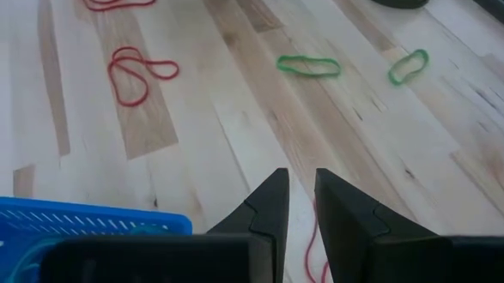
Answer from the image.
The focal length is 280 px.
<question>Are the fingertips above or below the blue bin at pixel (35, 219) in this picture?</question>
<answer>above</answer>
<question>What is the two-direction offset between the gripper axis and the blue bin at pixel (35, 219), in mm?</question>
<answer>171 left / 65 down</answer>
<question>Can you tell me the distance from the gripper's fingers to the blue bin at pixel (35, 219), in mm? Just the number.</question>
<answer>191</answer>
